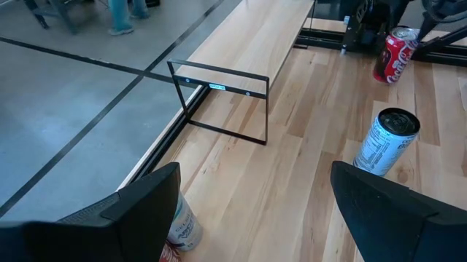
Prompt: Width of the red Coca-Cola can at [392, 60] please. Answer in centimetres. A rough figure will do. Tell me briefly.
Response: Approximately 6 centimeters.

